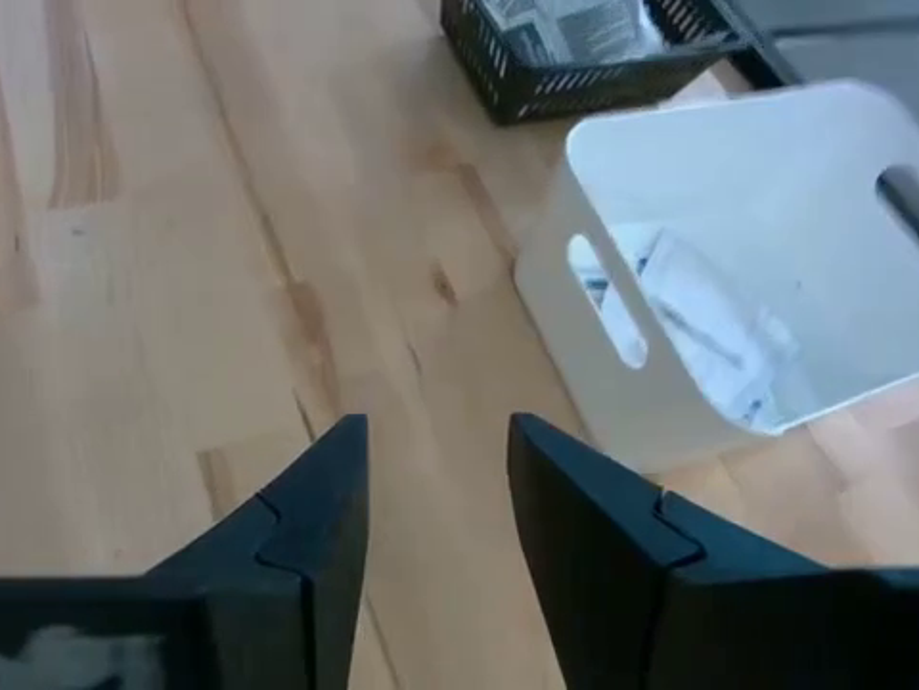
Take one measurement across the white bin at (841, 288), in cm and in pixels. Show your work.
Physical size ≈ 15.9 cm
Edges: (704, 104), (824, 413)
Size in pixels = √((824 - 704)² + (413 - 104)²) = 331 px
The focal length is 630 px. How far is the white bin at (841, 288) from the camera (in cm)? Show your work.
Distance = focal length × physical size / size in pixels = 630 × 15.9 / 331 = 30.3 cm
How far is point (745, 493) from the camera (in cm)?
27.9
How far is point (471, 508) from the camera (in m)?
0.252
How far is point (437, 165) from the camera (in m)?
0.332
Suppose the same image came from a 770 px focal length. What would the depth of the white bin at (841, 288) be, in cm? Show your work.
Distance = focal length × physical size / size in pixels = 770 × 15.9 / 331 = 37.0 cm
